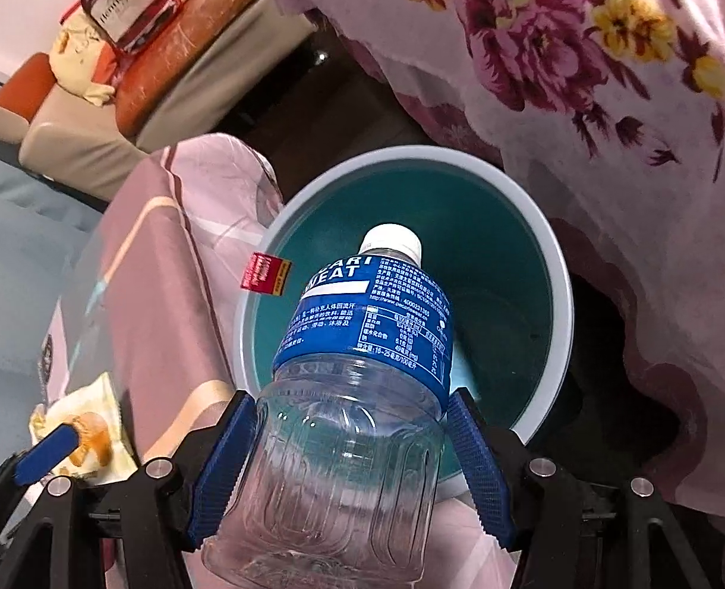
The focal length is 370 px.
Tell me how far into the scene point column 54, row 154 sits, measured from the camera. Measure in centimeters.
Roughly 74.2 centimeters from the viewpoint.
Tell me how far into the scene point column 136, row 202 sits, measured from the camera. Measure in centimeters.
Roughly 32.8 centimeters from the viewpoint.
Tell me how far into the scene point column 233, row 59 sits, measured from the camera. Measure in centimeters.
Roughly 84.7 centimeters from the viewpoint.
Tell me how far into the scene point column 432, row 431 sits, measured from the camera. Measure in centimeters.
Roughly 10.9 centimeters from the viewpoint.
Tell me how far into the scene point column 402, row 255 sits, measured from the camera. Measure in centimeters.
Roughly 15.6 centimeters from the viewpoint.
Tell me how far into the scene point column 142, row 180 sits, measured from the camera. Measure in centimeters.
Roughly 33.9 centimeters from the viewpoint.
